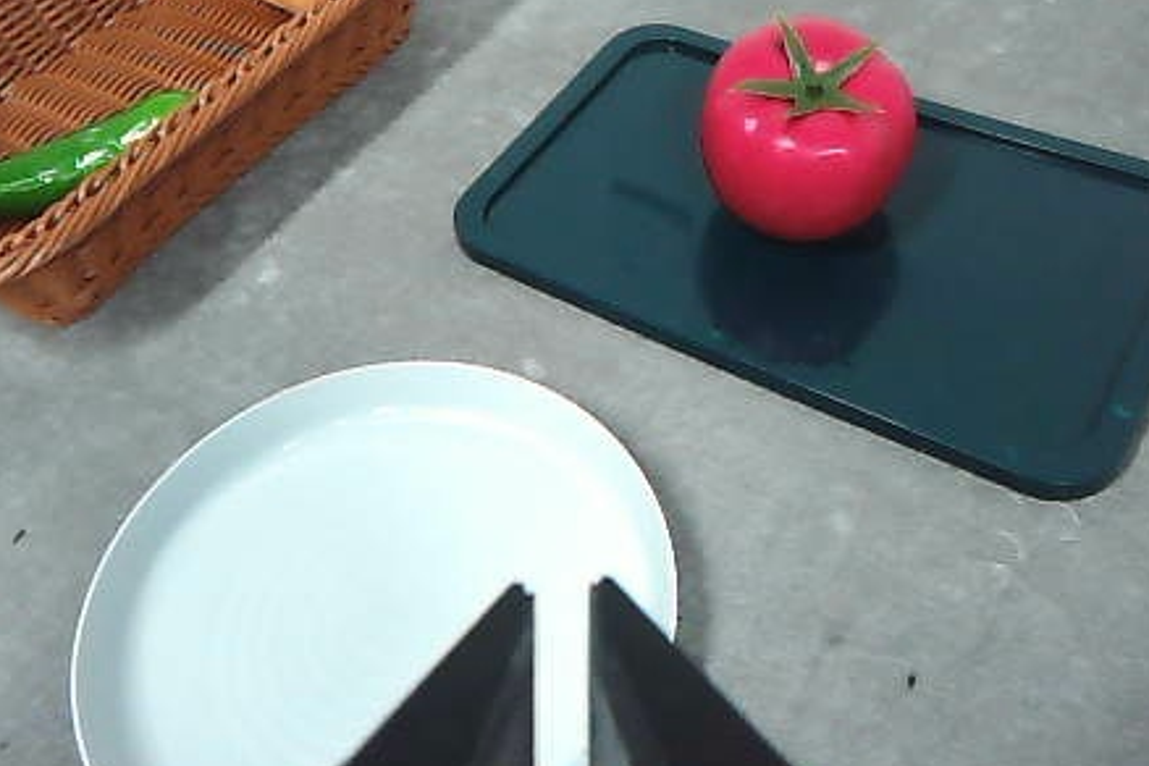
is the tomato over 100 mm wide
No.

